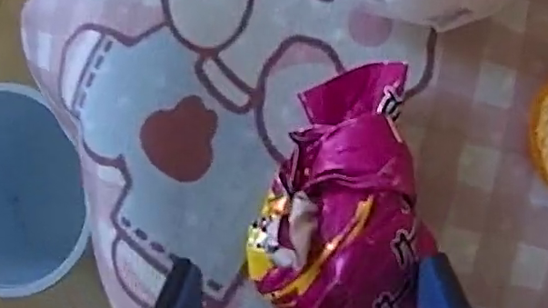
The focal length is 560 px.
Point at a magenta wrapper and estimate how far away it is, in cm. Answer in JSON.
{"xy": [349, 250], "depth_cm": 11.3}
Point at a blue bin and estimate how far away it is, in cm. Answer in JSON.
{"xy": [2, 191], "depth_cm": 73.7}
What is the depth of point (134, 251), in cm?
14.0
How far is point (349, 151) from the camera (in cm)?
12.1
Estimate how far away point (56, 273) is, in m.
0.560
